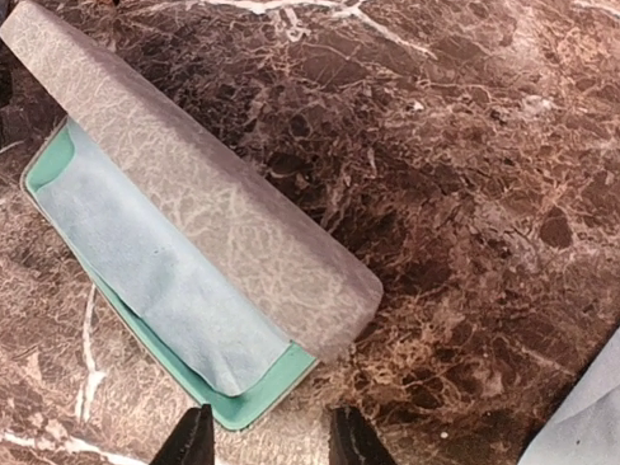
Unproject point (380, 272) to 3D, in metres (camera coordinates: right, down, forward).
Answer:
(0.028, 0.016, 0.171)

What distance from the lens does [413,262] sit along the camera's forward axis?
0.559 feet

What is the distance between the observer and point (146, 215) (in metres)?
0.182

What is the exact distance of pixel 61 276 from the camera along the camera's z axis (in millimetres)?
190

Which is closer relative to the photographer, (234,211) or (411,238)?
(234,211)

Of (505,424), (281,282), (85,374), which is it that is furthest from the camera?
(85,374)

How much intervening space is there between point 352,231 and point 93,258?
11.1cm

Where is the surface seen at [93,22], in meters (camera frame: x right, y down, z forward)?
(-0.124, -0.121, 0.209)

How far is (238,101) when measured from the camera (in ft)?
0.620

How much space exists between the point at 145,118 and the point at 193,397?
10.9cm

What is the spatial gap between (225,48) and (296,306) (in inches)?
5.94

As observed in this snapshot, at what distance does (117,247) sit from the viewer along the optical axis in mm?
179

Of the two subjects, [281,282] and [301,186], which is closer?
[281,282]

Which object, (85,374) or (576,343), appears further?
(85,374)

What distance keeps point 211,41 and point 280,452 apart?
192mm

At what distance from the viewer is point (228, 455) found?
6.65 inches

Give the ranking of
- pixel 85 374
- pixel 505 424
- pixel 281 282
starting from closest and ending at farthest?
pixel 281 282 → pixel 505 424 → pixel 85 374

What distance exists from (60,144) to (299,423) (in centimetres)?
17.0

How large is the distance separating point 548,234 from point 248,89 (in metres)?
0.146

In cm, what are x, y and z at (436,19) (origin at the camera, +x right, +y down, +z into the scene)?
(6.1, -9.8, 18.2)

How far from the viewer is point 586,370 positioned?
0.154 meters

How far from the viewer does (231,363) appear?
16.9 cm

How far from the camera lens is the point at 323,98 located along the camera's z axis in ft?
0.604
